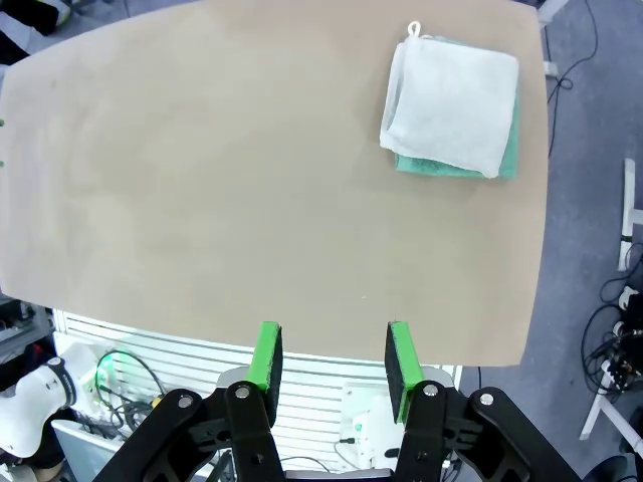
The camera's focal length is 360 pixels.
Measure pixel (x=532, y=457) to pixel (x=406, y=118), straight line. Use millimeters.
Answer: 446 mm
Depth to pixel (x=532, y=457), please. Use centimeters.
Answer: 7.0 cm
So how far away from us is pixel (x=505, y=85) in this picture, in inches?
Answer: 16.4 in
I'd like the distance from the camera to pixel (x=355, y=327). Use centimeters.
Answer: 55.1 cm
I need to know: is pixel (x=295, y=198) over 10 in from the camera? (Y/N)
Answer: Y
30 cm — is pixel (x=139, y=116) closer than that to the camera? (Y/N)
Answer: N
